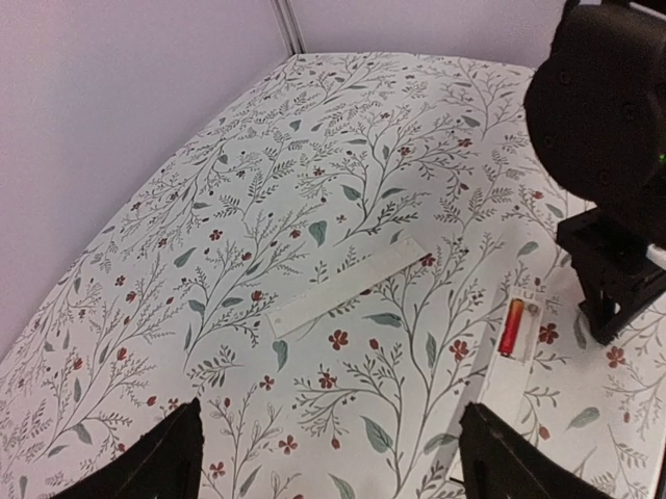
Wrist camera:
The thin plain-white detached cover strip is at a depth of 30.7 centimeters.
The estimate for the length of the thin plain-white detached cover strip is 15.0 centimeters.
